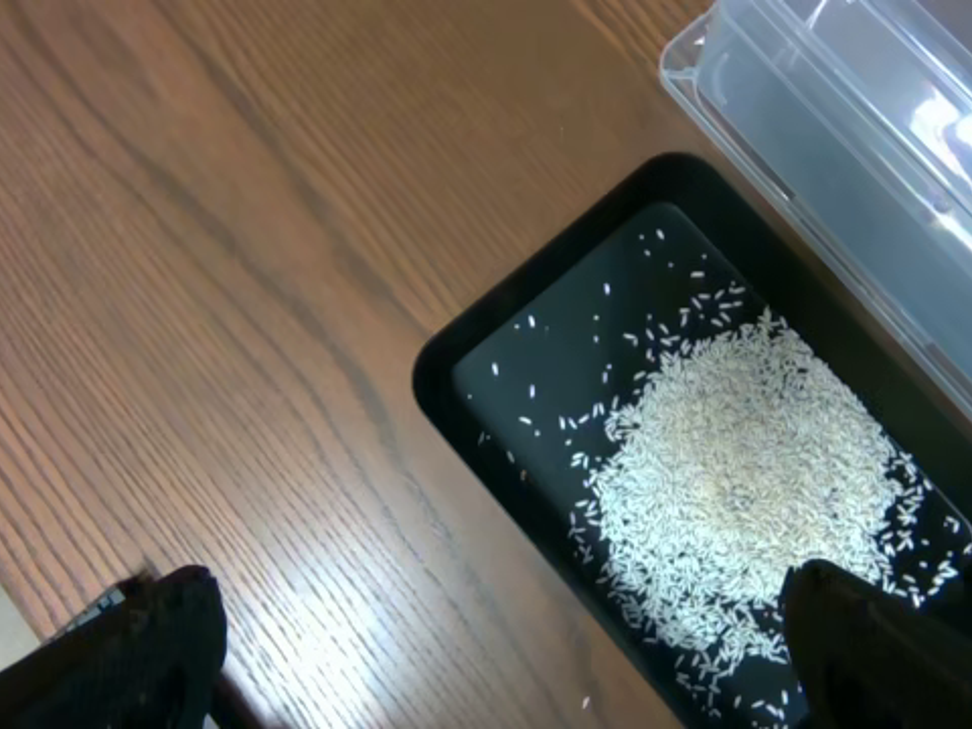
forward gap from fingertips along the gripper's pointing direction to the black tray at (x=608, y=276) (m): 0.27
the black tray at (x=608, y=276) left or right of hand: right
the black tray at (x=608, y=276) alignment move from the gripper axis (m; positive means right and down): 0.06, 0.04
